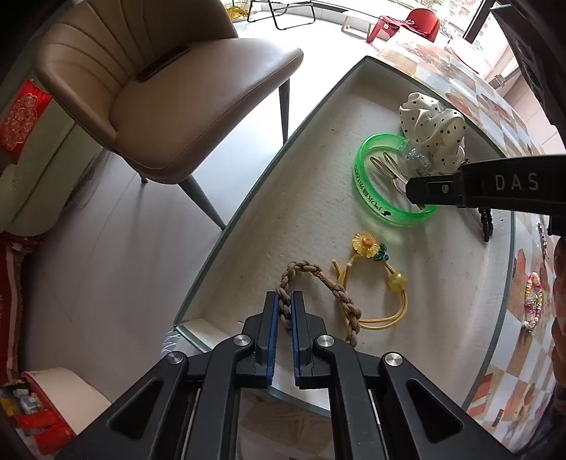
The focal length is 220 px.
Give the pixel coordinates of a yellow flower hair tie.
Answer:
(382,279)

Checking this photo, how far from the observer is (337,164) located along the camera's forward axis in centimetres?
15.5

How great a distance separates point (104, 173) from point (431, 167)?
4.172 feet

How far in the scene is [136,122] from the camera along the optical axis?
0.323 m

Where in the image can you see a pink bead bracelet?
[532, 301]

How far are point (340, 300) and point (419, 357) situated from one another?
0.085 metres

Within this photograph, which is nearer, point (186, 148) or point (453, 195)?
point (453, 195)

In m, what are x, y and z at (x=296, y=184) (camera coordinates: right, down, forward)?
(0.008, -0.040, 0.148)

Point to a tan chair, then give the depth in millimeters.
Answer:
[176,105], 326 millimeters

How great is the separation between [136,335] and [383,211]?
0.902 metres

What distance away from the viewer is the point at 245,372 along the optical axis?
70mm

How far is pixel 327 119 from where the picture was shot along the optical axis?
0.156 meters

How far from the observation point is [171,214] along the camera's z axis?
747mm

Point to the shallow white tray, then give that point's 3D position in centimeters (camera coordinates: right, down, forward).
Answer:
(247, 212), at (-2.1, -1.6, 11.7)

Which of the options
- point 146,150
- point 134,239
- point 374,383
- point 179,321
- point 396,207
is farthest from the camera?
point 134,239

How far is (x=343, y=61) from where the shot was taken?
100.0cm

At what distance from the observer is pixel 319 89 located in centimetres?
91.3

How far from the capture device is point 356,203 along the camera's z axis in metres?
0.148

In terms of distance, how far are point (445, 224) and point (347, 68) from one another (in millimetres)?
1360

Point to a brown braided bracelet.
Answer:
[318, 283]

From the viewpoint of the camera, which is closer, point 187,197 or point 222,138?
point 222,138

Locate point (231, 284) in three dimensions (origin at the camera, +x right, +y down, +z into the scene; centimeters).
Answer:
(-3.3, 2.7, 13.1)
